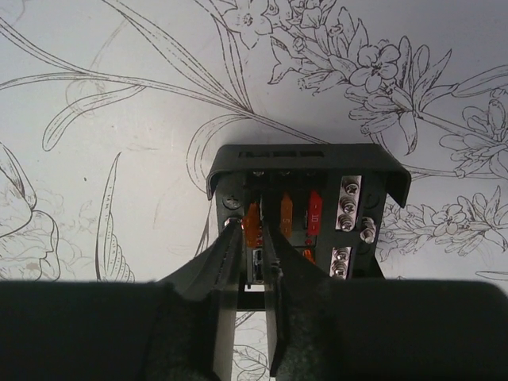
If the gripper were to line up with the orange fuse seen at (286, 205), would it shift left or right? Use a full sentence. With respect to the fingers, the orange fuse seen at (286, 205) is located on the right.
